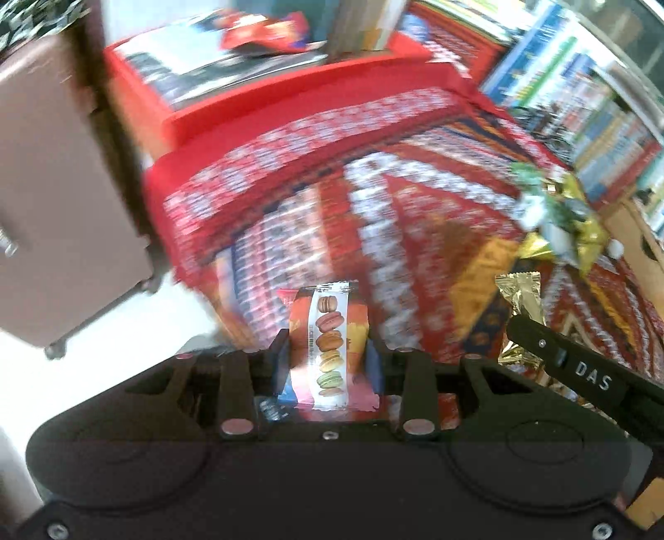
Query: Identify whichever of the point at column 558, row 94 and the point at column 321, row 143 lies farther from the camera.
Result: the point at column 558, row 94
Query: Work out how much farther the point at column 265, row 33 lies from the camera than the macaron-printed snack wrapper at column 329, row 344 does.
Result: 0.184 metres
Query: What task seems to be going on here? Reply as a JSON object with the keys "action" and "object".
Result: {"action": "holding or moving with a gripper", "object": "small snack packet"}
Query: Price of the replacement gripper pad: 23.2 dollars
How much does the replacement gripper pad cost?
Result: 23.2 dollars
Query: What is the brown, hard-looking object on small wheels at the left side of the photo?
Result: It looks like a suitcase
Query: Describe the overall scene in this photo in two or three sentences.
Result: A black gripper holds a small colourful snack packet above a surface covered with a red patterned woven cloth. Shiny gold and green wrappers lie on the cloth to the right, with rows of books behind them. A brown suitcase-like object on wheels stands on the pale floor at the left.
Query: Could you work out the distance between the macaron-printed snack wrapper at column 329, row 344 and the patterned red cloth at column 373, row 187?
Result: 0.224 metres
